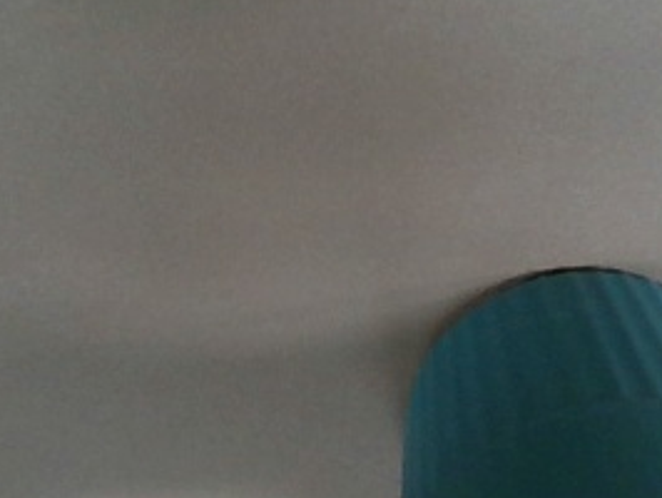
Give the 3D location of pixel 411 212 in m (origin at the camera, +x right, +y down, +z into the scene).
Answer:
(0.016, -0.007, 0.192)

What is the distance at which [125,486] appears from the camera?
0.729ft

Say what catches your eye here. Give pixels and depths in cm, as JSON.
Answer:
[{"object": "cup", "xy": [628, 479], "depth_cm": 12.8}]

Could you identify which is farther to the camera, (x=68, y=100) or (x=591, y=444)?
(x=68, y=100)

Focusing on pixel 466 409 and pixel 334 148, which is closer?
pixel 466 409

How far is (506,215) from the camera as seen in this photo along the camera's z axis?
0.628 feet

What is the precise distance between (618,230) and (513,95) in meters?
0.035

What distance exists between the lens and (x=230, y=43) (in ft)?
0.594

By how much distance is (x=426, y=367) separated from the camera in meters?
0.200

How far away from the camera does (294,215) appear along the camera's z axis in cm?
19.4

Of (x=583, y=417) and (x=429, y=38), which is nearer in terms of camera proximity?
(x=583, y=417)

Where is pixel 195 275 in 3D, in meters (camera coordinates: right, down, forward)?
(-0.028, 0.006, 0.200)

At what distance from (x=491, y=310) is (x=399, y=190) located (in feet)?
0.099

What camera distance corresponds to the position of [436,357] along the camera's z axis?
0.647ft

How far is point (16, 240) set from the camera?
19.9 centimetres

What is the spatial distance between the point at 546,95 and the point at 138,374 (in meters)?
0.103

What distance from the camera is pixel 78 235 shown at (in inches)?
7.79

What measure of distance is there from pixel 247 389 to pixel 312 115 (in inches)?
2.46
